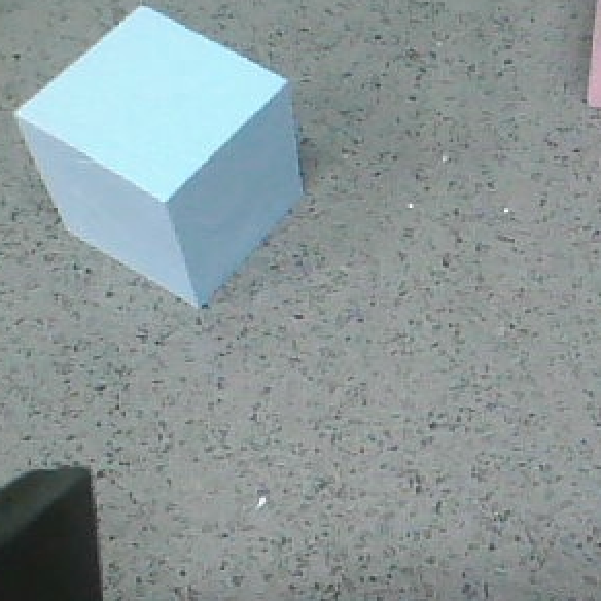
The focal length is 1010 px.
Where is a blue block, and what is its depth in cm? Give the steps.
Pixel: (165, 149)
Edges: (73, 64), (264, 233)
Apparent size = sqrt((264 - 73)**2 + (233 - 64)**2) = 255 px
True size ~ 8.1 cm
Distance from the camera = focal length * true size / apparent size = 1010 * 8.1 / 255 = 32.1 cm
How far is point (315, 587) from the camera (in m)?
0.294
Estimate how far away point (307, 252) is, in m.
0.357
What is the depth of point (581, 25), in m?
0.422
